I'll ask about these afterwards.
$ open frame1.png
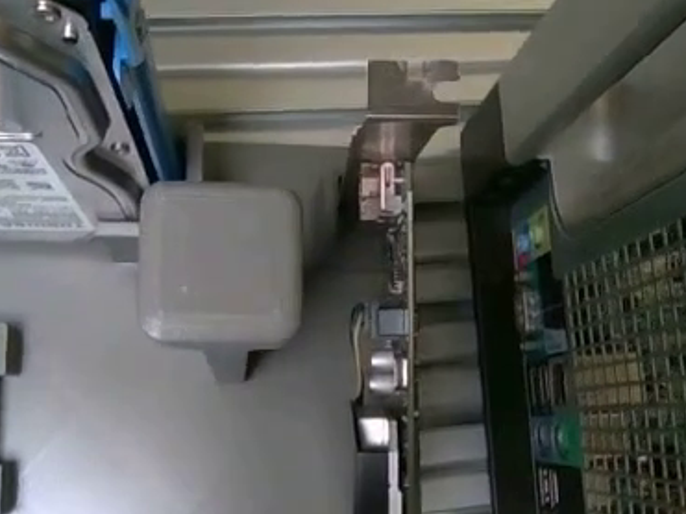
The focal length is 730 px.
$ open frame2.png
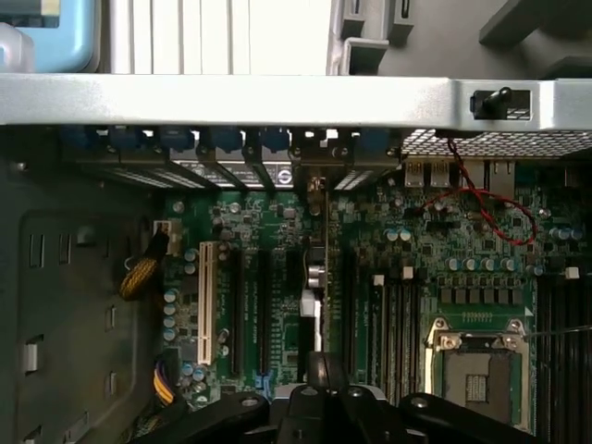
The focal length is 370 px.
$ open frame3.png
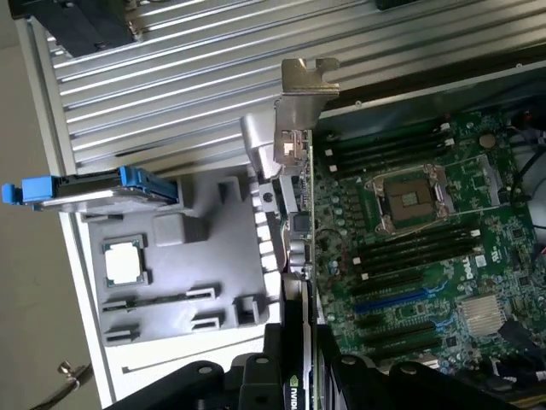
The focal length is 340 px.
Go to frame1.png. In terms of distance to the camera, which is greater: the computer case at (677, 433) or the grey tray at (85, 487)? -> The grey tray.
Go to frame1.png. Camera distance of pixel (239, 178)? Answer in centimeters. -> Around 27.7 centimetres.
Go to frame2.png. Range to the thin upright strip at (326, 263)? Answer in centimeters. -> Around 18.9 centimetres.
